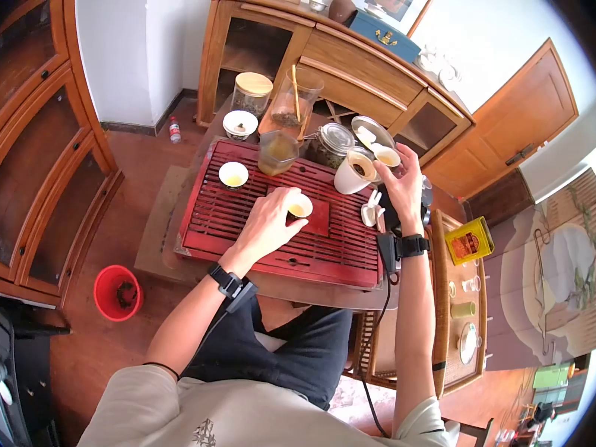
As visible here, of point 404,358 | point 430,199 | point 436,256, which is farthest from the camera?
point 436,256

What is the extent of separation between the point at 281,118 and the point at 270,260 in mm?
403

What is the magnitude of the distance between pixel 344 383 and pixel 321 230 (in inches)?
39.89

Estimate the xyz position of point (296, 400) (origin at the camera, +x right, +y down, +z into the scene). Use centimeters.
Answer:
(0.4, 33.7, 34.4)

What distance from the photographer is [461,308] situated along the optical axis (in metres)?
0.68

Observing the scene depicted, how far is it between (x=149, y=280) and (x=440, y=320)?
117.2 centimetres

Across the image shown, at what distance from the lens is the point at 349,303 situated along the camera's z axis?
481mm

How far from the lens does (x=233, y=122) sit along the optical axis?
0.52 meters

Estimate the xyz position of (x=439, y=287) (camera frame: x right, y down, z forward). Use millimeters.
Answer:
(508, 220, 683)

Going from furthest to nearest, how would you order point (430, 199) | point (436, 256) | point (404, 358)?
point (436, 256) > point (430, 199) > point (404, 358)

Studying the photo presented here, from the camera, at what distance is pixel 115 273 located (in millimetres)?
655

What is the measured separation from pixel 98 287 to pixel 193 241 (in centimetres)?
66.0

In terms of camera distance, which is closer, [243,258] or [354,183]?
[243,258]

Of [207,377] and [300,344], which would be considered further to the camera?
[300,344]

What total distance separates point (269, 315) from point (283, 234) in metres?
0.74

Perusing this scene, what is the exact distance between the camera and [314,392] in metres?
0.44

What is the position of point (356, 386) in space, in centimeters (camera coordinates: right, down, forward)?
(33.9, 88.3, 99.3)

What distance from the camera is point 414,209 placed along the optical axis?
14.06 inches

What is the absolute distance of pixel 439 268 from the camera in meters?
0.70

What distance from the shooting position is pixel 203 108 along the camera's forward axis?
3.457ft

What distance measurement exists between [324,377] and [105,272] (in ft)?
2.73

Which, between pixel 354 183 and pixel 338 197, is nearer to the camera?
pixel 354 183

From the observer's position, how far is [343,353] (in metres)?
0.56
